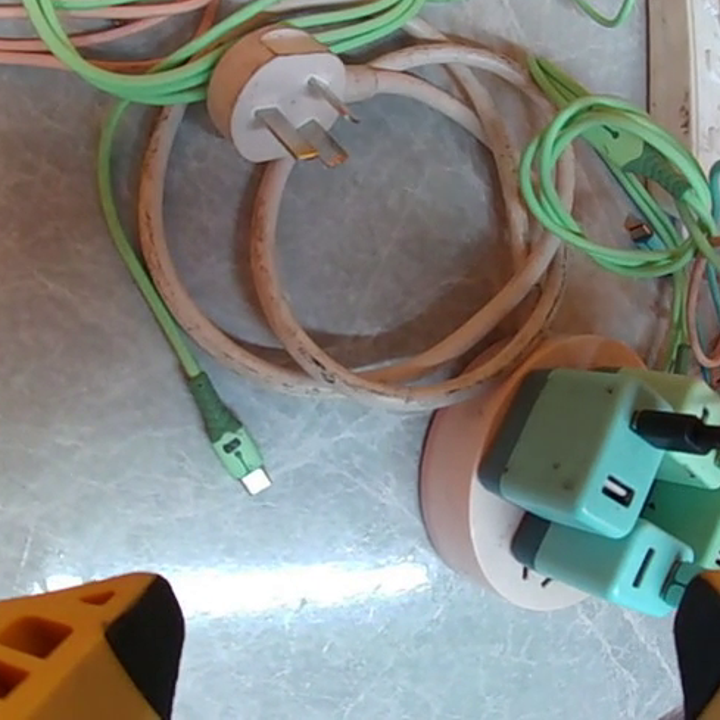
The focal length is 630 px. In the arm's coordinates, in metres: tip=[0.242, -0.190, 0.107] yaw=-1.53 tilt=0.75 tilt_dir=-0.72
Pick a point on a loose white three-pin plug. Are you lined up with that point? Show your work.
Loose white three-pin plug: pixel (274, 105)
Where the gripper would land, going straight down: (249, 475)
Gap right in the picture: about -0.003 m
Gap up in the picture: about 0.098 m
Picture right, in the arm's axes = (cos(yaw), sin(yaw)) = (cos(-1.53), sin(-1.53)) = (0.041, -0.999)
Picture up, in the arm's axes = (-sin(yaw), cos(yaw)) = (0.999, 0.041)
Move = gap right * picture right + gap up * picture up = -0.003 * (0.041, -0.999) + 0.098 * (0.999, 0.041) = (0.098, 0.007) m
Target = tip + move = (0.242, -0.190) + (0.098, 0.007) = (0.340, -0.183) m
Length of the move = sqrt(0.098^2 + 0.007^2) = 0.098 m
Lined up (within 0.02 m)? 0.098 >= 0.02, so no
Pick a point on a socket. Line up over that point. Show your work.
Socket: pixel (461, 491)
Where the gripper would land, going straight down: (249, 475)
Gap right in the picture: about 0.058 m
Gap up in the picture: about -0.006 m
Picture right, in the arm's axes = (cos(yaw), sin(yaw)) = (cos(-1.53), sin(-1.53)) = (0.041, -0.999)
Picture up, in the arm's axes = (-sin(yaw), cos(yaw)) = (0.999, 0.041)
Move = gap right * picture right + gap up * picture up = 0.058 * (0.041, -0.999) + (-0.006) * (0.999, 0.041) = (-0.004, -0.058) m
Target = tip + move = (0.242, -0.190) + (-0.004, -0.058) = (0.238, -0.248) m
Length of the move = sqrt((-0.004)^2 + (-0.058)^2) = 0.058 m
Lined up to begin with (within 0.02 m)? 0.058 >= 0.02, so no
